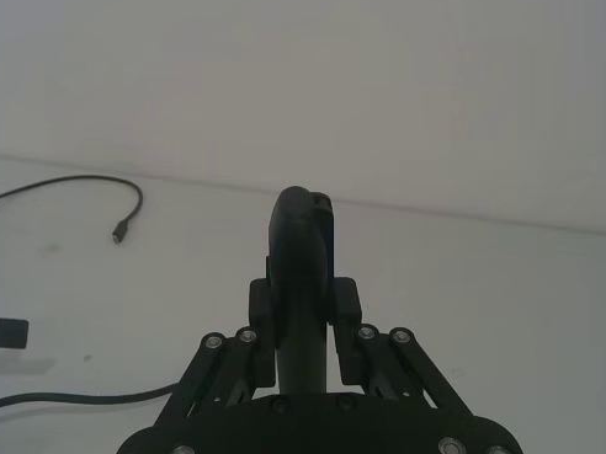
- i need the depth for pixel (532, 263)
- 0.518 m
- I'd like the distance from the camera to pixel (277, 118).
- 0.617 m
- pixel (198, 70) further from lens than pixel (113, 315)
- yes
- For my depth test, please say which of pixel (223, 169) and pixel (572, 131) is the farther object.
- pixel (223, 169)
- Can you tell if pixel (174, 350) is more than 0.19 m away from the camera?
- yes
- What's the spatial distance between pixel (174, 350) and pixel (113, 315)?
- 0.074 m
